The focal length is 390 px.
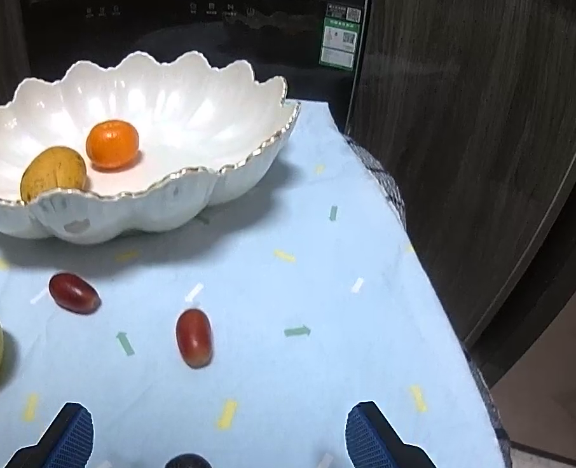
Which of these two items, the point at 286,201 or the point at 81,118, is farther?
the point at 81,118

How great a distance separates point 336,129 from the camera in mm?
389

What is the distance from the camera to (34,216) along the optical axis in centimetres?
18.0

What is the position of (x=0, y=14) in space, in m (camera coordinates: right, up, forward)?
(-0.496, 0.448, 0.504)

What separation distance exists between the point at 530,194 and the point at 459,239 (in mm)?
137

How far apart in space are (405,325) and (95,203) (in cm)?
17.8

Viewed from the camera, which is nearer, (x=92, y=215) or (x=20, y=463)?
(x=20, y=463)

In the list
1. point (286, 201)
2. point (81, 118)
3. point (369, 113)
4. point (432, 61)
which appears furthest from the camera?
point (369, 113)

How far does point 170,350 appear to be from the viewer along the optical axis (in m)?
0.184

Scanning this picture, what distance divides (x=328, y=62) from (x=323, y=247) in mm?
323

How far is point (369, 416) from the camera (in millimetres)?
102

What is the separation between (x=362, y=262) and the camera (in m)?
0.248

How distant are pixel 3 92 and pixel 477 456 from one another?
2.827 ft

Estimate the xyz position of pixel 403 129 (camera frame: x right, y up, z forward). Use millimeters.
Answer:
(157, 143, 503)

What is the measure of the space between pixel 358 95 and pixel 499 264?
0.336 meters

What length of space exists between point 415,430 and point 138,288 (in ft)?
0.554

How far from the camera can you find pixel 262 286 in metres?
0.224

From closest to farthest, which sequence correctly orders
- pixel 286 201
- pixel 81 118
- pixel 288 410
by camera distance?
pixel 288 410 → pixel 286 201 → pixel 81 118

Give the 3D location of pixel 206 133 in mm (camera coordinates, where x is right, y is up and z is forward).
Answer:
(-72, 95, 354)

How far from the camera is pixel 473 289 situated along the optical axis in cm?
60.8

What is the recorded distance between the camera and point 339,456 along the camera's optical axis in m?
0.150

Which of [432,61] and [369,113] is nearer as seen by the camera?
[432,61]

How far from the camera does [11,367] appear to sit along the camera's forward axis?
6.21 inches
